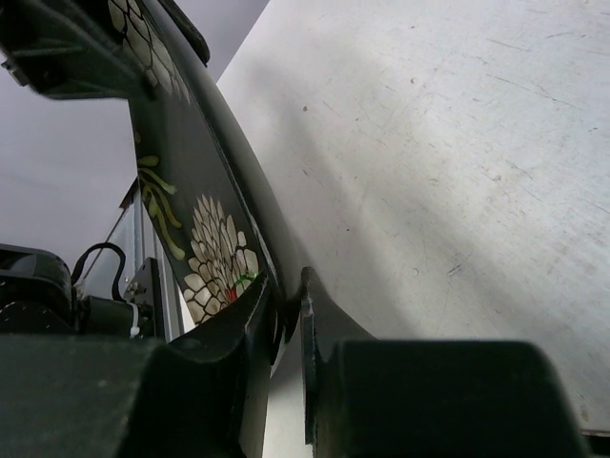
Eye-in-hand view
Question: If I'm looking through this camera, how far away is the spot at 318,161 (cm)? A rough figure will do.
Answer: 27cm

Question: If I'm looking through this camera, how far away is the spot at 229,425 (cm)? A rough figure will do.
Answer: 6cm

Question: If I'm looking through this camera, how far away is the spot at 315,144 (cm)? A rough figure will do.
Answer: 28cm

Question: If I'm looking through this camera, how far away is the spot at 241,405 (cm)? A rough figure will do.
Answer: 7cm

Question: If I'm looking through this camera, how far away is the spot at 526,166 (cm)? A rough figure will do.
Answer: 16cm

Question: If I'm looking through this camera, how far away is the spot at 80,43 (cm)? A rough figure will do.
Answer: 17cm

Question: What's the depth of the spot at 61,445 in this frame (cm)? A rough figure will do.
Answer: 3cm

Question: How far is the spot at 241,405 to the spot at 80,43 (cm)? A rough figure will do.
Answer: 18cm

